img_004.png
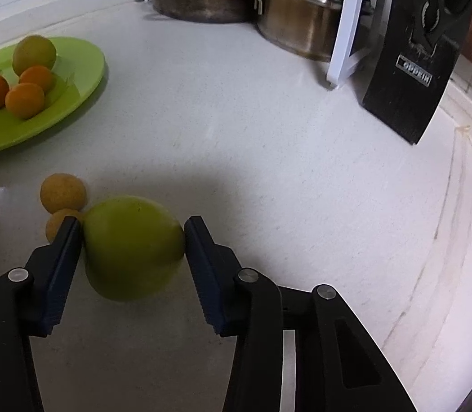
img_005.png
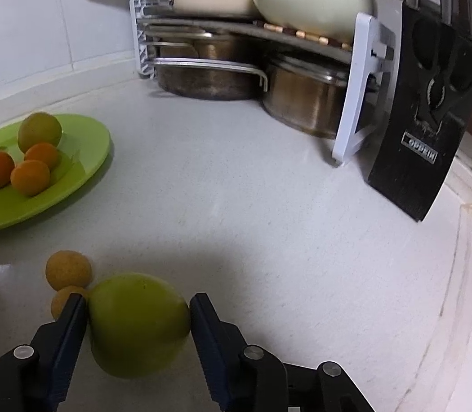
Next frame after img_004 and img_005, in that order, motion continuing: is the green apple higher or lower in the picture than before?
lower
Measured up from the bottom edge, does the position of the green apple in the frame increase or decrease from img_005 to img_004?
increase
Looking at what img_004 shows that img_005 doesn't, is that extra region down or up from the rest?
down
